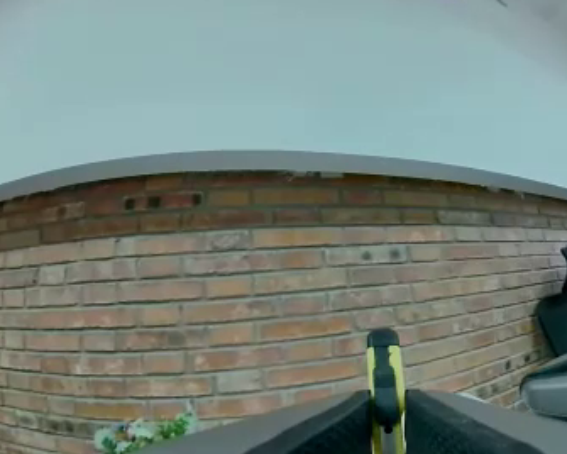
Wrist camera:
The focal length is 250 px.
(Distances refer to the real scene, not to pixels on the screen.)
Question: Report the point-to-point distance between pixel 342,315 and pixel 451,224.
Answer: About 18.3 in.

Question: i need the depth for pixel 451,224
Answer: About 27.7 in.

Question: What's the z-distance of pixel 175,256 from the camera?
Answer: About 27.7 in.

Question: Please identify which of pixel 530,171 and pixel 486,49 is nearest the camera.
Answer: Pixel 530,171.

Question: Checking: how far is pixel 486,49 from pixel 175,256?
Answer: About 51.2 in.

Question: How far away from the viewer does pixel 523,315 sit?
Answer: About 23.3 in.

